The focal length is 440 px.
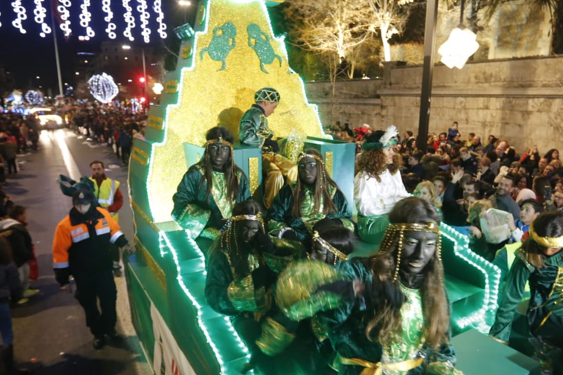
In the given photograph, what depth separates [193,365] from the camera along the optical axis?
354 cm

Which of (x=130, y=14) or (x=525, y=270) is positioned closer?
(x=525, y=270)

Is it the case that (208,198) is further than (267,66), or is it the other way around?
(267,66)

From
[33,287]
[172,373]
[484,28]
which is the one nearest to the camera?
[172,373]

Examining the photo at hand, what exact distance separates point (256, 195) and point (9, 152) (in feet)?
49.0

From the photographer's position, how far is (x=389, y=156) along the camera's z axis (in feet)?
18.6

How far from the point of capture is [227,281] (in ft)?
10.7

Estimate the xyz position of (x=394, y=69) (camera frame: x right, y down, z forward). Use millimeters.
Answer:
(5014, -5126, 19291)

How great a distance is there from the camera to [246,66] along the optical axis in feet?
19.7

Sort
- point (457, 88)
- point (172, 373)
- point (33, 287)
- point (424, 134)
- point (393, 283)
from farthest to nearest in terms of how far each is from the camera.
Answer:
point (457, 88), point (424, 134), point (33, 287), point (172, 373), point (393, 283)

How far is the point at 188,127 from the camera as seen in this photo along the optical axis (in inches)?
220

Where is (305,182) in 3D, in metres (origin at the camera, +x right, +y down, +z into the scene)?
(0.26, -0.04, 4.45)

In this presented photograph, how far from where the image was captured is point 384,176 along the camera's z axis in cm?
570

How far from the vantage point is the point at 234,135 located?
5927 mm

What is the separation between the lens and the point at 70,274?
530 cm

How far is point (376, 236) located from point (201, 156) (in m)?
2.16

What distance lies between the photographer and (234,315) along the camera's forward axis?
3.33 meters

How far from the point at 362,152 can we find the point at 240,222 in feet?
9.51

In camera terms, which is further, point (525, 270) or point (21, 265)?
point (21, 265)

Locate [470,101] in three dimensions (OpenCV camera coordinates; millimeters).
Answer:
(6798, -3058, 15455)

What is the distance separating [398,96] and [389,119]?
3.88 feet

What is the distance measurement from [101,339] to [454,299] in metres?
4.39

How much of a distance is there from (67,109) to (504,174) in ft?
177
